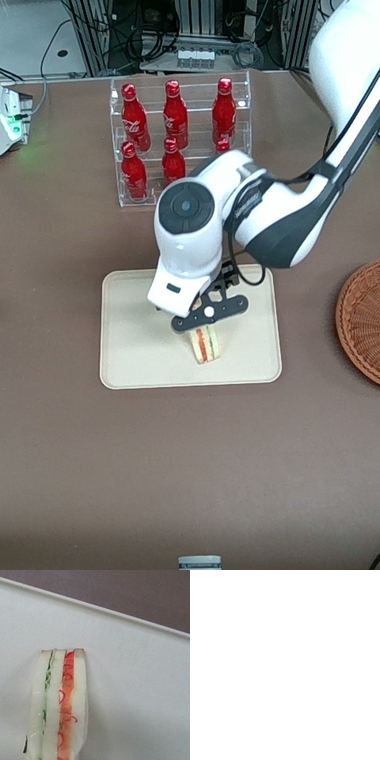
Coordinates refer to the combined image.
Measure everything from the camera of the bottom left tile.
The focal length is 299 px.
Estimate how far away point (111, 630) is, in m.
0.310
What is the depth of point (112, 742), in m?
0.331
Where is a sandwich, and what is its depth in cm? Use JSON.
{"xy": [58, 730], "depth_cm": 25.5}
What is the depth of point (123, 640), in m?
0.312
